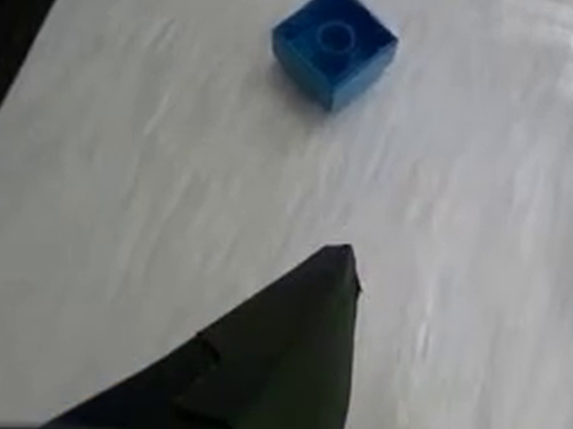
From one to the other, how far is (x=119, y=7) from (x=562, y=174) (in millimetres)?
177

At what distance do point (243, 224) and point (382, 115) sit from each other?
0.213 ft

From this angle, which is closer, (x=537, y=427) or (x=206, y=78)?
(x=537, y=427)

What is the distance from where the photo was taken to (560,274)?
258 millimetres

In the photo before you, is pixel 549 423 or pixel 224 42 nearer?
pixel 549 423

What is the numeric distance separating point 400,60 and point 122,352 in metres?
0.14

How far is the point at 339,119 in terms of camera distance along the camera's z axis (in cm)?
27.3

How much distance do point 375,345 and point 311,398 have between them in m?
0.17

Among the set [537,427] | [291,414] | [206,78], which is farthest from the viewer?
[206,78]

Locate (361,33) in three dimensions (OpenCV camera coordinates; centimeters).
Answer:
(2.7, -6.4, 25.8)

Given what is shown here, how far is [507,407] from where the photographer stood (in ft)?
0.81

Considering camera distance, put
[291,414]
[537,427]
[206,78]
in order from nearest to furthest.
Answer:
[291,414] → [537,427] → [206,78]

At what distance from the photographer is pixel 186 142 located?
10.68 inches

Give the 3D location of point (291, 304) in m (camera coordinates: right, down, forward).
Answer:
(0.001, 0.010, 0.086)

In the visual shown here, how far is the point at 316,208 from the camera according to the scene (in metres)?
0.27

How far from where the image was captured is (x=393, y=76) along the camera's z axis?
10.92 inches

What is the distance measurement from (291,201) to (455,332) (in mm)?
73

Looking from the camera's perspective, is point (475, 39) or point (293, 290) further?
point (475, 39)

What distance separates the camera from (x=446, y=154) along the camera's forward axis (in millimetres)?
269

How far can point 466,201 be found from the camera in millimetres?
265

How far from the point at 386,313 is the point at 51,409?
10.9 cm

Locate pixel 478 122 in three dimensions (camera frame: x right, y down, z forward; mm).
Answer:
(73, -35, 273)

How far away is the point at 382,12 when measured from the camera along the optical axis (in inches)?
11.20
